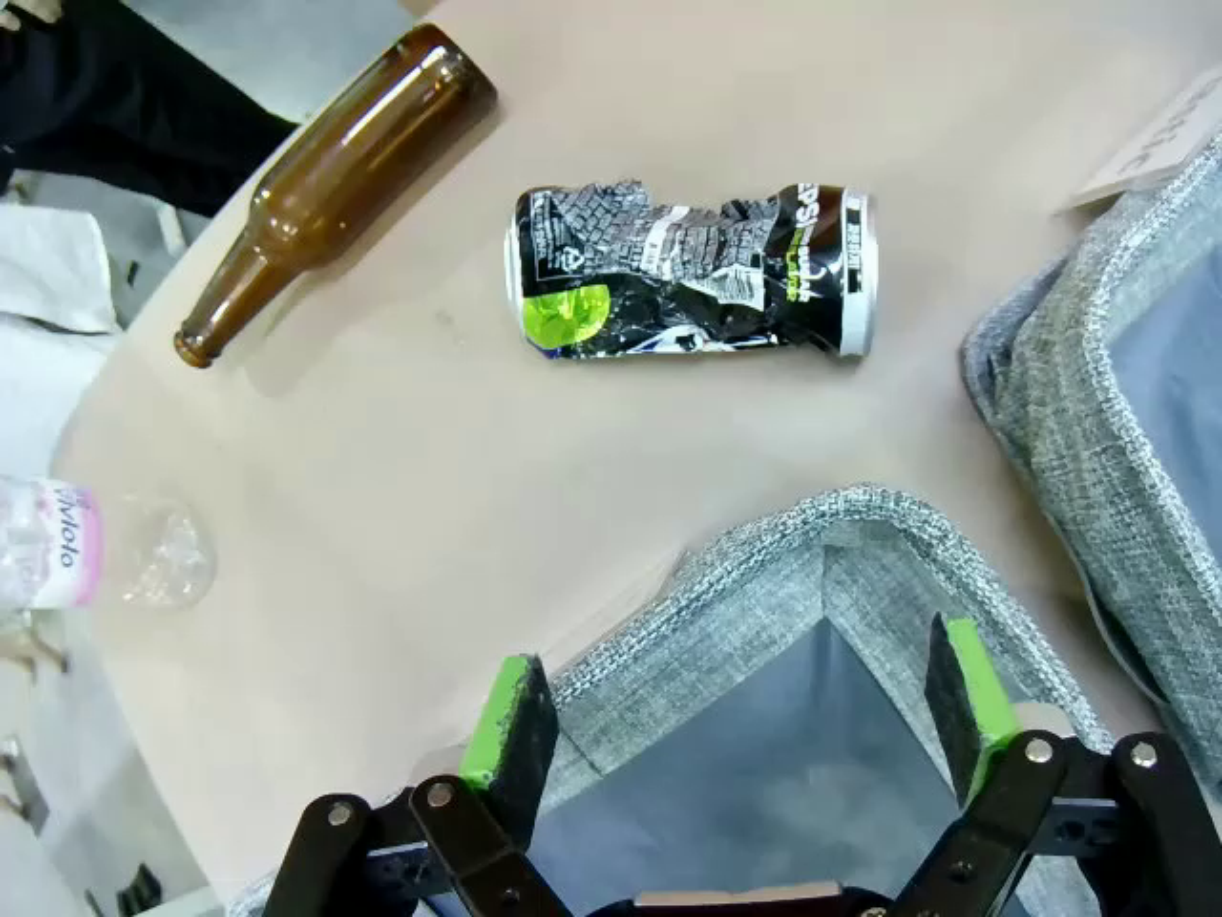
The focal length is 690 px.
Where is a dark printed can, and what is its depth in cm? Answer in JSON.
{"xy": [613, 276], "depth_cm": 23.2}
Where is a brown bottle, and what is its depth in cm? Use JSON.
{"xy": [422, 94], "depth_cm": 25.4}
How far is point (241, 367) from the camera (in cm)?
32.4
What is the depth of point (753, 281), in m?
0.200
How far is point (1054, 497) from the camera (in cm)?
16.8
